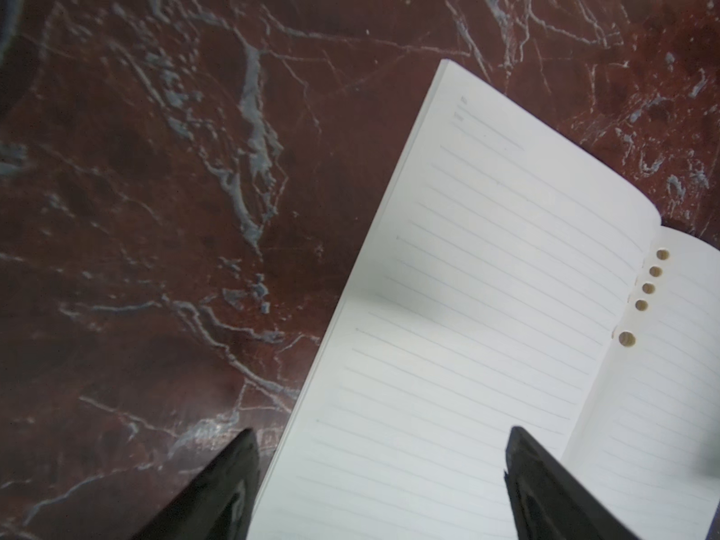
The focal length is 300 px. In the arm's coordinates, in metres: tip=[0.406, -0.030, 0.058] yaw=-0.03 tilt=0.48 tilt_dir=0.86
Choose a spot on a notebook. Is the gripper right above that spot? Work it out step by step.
Notebook: pixel (528, 308)
Spot straight below the gripper: (354, 383)
Offset right in the picture ≈ 0.089 m
Offset up in the picture ≈ 0.026 m
Picture right, in the arm's axes = (cos(yaw), sin(yaw)) = (cos(-0.03), sin(-0.03)) = (1.000, -0.030)
Picture up, in the arm's axes = (-sin(yaw), cos(yaw)) = (0.030, 1.000)
Move = offset right × picture right + offset up × picture up = 0.089 × (1.000, -0.030) + 0.026 × (0.030, 1.000) = (0.090, 0.023) m
New position = tip + move = (0.406, -0.030) + (0.090, 0.023) = (0.496, -0.007) m
Length of the move = √(0.090² + 0.023²) = 0.093 m
Lined up (within 0.02 m)? 0.093 ≥ 0.02, so no
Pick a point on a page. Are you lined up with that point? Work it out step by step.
Page: pixel (657, 443)
Spot straight below the gripper: (354, 383)
Offset right in the picture ≈ 0.191 m
Offset up in the picture ≈ -0.062 m
Picture right, in the arm's axes = (cos(yaw), sin(yaw)) = (cos(-0.03), sin(-0.03)) = (1.000, -0.030)
Picture up, in the arm's axes = (-sin(yaw), cos(yaw)) = (0.030, 1.000)
Move = offset right × picture right + offset up × picture up = 0.191 × (1.000, -0.030) + (-0.062) × (0.030, 1.000) = (0.189, -0.068) m
New position = tip + move = (0.406, -0.030) + (0.189, -0.068) = (0.595, -0.098) m
Length of the move = √(0.189² + (-0.068)²) = 0.201 m
Lined up (within 0.02 m)? 0.201 ≥ 0.02, so no
